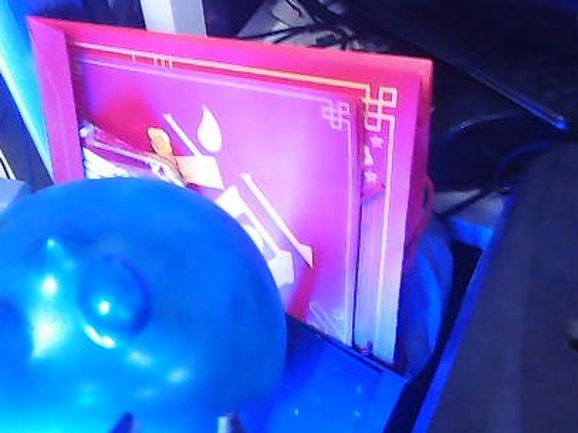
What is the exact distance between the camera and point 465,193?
2.325 feet

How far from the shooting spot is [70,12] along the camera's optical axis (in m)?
0.60

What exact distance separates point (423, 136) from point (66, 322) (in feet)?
1.01

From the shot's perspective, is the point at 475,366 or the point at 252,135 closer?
the point at 475,366

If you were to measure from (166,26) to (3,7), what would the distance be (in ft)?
0.59

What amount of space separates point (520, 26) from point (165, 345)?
1.814 feet

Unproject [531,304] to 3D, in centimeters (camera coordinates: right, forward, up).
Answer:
(14.3, 40.1, -5.1)

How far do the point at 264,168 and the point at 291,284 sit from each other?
0.12m

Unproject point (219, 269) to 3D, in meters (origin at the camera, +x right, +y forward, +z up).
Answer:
(-0.038, 0.353, -0.029)

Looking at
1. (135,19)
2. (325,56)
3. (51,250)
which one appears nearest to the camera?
(51,250)

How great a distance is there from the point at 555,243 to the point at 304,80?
0.695 feet

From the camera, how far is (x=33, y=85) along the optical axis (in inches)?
28.75

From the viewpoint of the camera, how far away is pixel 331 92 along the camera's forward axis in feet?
1.62

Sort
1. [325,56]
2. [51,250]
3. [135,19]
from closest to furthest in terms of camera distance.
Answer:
[51,250]
[325,56]
[135,19]

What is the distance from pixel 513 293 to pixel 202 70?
30.1cm

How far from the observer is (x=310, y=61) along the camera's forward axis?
491 millimetres

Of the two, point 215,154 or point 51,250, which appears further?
point 215,154

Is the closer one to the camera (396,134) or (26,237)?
(26,237)

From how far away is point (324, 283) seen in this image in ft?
1.93

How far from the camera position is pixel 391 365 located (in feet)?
1.93

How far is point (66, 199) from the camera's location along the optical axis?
1.168ft

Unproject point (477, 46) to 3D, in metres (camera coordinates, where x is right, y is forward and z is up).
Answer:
(0.200, 0.692, 0.181)

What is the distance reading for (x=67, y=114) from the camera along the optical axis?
631 millimetres
